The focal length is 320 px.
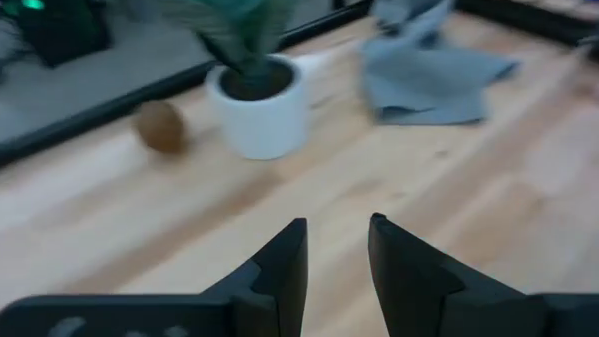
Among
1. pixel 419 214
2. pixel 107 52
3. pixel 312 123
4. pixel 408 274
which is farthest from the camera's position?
pixel 107 52

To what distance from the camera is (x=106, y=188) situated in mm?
334

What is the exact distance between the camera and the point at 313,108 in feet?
1.335

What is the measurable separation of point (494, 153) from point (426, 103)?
3.77 inches

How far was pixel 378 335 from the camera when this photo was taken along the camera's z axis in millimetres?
226

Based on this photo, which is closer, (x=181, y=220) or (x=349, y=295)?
(x=349, y=295)

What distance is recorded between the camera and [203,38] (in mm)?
278

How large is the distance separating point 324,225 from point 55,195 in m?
0.275

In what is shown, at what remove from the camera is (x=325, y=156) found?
35.0 centimetres

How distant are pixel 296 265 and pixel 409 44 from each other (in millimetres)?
380

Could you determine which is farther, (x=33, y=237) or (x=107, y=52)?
(x=107, y=52)

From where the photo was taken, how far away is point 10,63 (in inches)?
83.37

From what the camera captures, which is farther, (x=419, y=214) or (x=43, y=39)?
(x=43, y=39)

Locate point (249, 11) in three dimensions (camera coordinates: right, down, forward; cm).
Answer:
(-3.8, -12.0, 24.9)

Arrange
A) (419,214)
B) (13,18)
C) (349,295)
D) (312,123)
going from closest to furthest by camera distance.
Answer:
(349,295), (419,214), (312,123), (13,18)

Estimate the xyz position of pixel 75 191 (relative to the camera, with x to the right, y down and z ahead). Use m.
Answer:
(-0.229, 0.024, 0.333)

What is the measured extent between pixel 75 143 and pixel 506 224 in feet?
1.530

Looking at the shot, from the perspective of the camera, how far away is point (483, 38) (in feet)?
1.646

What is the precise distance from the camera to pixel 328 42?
51.9 cm

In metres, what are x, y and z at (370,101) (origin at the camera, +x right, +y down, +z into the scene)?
(0.087, -0.082, 0.397)

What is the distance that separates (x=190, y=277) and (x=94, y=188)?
157 millimetres

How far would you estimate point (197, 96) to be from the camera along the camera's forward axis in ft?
1.435

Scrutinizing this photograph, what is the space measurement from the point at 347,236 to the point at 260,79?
0.171 metres
